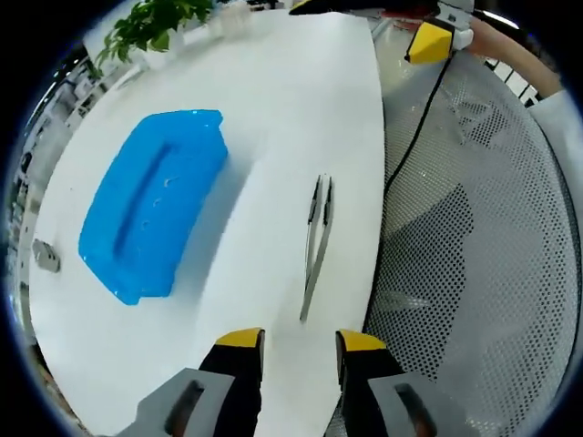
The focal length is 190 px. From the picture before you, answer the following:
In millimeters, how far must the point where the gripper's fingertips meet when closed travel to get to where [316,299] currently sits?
29

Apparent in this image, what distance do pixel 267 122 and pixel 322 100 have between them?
0.081 meters

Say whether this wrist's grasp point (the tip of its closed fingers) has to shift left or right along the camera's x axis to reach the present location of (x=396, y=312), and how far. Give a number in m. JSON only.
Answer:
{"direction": "right", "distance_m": 0.087}

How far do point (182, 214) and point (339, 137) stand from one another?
0.557 ft

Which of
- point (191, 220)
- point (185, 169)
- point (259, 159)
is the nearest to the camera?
point (185, 169)

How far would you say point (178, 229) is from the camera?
0.128 m

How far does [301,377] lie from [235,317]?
72 millimetres

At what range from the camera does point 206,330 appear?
0.131 m

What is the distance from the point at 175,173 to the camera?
0.539 ft

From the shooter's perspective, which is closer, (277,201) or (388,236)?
(277,201)

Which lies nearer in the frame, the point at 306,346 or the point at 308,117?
the point at 306,346

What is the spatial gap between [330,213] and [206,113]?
14.2 cm

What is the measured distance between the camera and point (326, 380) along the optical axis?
12.3 centimetres

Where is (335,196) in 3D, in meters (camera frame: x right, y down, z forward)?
(0.029, -0.035, 0.165)

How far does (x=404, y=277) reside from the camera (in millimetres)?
166

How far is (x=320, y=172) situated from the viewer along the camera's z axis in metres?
0.171

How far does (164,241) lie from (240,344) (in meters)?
0.090

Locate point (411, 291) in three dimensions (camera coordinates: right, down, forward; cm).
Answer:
(10.4, 5.3, 15.7)

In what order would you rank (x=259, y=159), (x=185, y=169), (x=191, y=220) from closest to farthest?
(x=185, y=169) → (x=191, y=220) → (x=259, y=159)

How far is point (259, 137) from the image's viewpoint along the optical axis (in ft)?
0.596

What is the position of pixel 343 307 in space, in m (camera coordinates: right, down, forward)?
(0.032, 0.055, 0.140)

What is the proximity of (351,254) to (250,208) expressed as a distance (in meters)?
0.093

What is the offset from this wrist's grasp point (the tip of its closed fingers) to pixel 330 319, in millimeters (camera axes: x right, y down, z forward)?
(18, 5, 22)

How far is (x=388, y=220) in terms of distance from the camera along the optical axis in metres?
0.194

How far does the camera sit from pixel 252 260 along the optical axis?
14.8 centimetres

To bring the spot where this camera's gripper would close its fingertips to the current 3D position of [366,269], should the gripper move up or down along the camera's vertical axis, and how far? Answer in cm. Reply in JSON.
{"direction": "up", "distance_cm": 3.2}
